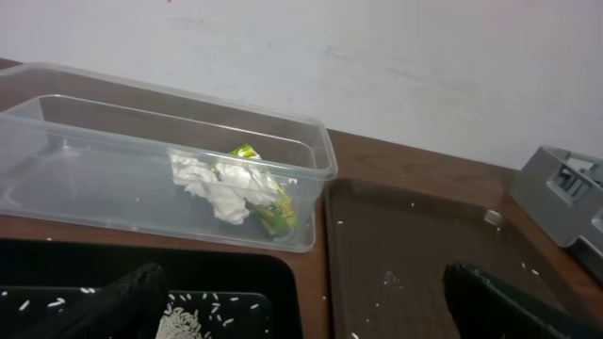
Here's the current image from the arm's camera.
TCP lateral offset to the black tray at (47, 267) ... left 192 mm
the black tray at (47, 267) approach depth from the fingertips ... 100 mm
